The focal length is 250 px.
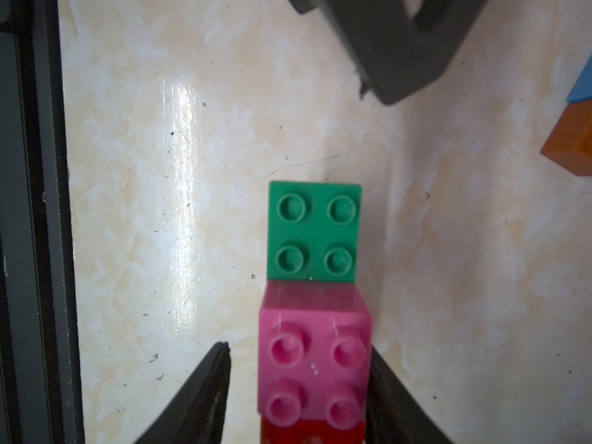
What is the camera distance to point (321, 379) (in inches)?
2.84

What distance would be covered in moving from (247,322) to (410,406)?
0.12 metres

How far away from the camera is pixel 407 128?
15.5 centimetres

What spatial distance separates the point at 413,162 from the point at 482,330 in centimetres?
12.2

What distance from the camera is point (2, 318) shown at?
0.540 ft

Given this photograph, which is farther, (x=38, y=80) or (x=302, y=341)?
(x=38, y=80)

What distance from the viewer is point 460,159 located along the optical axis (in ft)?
0.52

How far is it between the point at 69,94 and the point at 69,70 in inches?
0.49

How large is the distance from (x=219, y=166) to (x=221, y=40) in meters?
0.07

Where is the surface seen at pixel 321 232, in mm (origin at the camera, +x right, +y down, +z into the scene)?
(8, 3, 83)

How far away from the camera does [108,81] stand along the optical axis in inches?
5.71

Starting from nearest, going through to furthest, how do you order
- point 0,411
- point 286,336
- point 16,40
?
point 286,336 → point 16,40 → point 0,411

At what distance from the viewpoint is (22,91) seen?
144mm

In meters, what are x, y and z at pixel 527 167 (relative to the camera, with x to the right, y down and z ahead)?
(0.148, -0.033, 0.161)

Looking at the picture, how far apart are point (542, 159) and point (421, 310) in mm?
119

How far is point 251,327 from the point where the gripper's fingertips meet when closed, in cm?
8.4

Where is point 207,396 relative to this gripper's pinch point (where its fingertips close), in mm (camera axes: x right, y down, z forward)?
(-27, 2, -19)

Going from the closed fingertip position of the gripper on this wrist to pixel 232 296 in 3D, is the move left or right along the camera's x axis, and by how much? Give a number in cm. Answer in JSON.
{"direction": "left", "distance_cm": 4.2}

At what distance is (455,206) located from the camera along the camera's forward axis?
6.45 inches

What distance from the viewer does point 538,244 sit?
17.0 cm

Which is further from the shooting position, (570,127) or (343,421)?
(570,127)

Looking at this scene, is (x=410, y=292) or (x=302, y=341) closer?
(x=302, y=341)

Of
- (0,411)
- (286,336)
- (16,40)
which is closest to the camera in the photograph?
(286,336)

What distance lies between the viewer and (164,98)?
0.15 m

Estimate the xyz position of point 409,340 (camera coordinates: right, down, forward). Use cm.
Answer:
(7.9, 7.7, 17.8)

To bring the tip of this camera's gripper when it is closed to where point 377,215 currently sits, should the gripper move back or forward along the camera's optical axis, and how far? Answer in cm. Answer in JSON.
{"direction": "forward", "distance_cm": 6.6}

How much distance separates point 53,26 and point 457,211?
0.878ft
